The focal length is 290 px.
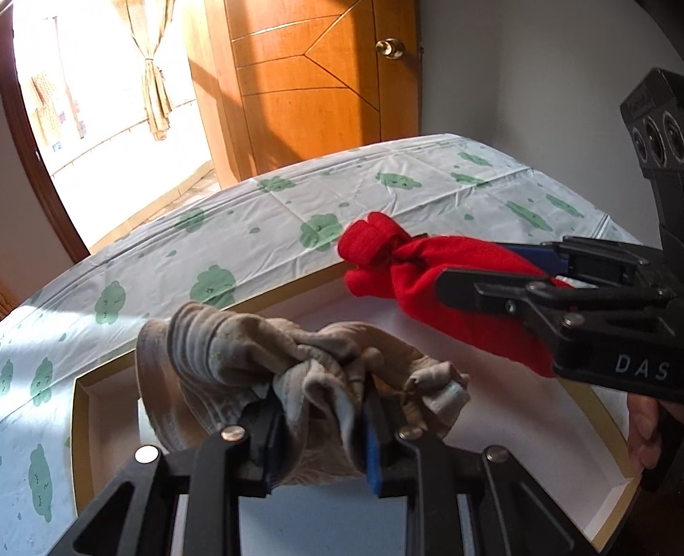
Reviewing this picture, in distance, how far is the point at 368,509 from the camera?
11.3cm

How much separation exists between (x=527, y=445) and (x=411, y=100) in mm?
819

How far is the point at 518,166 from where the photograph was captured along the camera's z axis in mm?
451

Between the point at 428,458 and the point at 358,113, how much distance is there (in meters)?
0.899

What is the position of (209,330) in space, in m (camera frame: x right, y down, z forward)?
(-0.045, 0.017, 0.090)

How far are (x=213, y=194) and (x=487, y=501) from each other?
1.447ft

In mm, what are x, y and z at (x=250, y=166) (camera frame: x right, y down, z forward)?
(-384, -487, 1144)

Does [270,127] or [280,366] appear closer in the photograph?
[280,366]

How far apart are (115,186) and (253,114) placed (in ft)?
5.827

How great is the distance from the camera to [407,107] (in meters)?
0.703

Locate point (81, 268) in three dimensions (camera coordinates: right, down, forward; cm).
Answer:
(-36.0, -2.4, 28.4)

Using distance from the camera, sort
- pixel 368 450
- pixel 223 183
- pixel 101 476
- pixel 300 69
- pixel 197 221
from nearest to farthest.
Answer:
pixel 368 450 < pixel 101 476 < pixel 197 221 < pixel 300 69 < pixel 223 183

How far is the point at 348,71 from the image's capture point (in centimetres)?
69.3

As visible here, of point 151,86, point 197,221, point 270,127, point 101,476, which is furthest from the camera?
point 151,86

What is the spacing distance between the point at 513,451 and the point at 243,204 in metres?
0.375

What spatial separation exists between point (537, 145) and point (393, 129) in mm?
438

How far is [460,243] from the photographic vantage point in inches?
5.36

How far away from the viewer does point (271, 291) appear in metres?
0.193

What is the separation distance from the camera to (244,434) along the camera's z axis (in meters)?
0.069

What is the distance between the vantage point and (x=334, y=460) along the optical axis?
9.0 centimetres

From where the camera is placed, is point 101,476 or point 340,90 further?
point 340,90

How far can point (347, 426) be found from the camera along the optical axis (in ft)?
0.269

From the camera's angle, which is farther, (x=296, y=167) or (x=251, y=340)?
(x=296, y=167)
